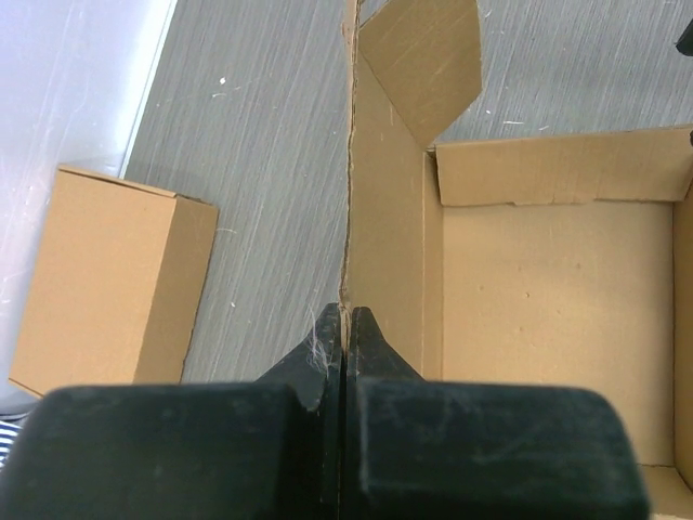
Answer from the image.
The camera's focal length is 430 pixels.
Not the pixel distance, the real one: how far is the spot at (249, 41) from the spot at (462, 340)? 40.3cm.
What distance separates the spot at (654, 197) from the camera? 32.4cm.
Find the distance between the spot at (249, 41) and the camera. 48.4cm.
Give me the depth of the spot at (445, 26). 18.8cm.
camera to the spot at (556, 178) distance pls 32.3cm.
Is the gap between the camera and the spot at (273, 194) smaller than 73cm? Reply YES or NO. YES.
